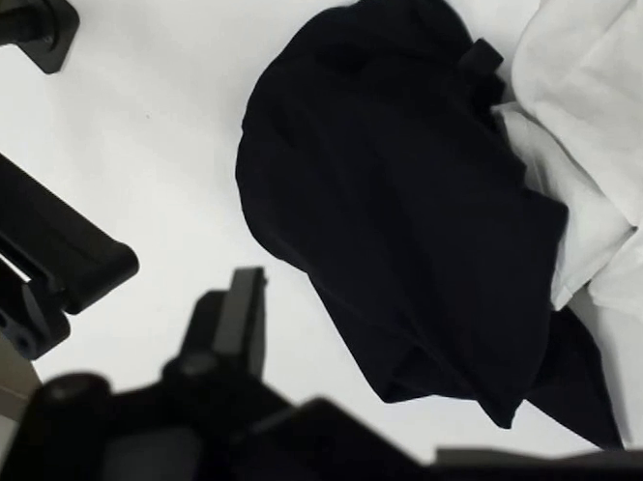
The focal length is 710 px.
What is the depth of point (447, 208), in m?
0.437
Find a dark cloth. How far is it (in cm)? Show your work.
Position in the image: (400, 202)
Opposite edges: (318, 15), (499, 427)
Size in pixels = sqrt((499 - 318)**2 + (427 - 15)**2) = 450 px
Actual size ~ 31.2 cm
Depth = focal length * actual size / size in pixels = 710 * 31.2 / 450 = 49.2 cm
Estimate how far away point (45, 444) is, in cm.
9.5
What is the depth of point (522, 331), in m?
0.453
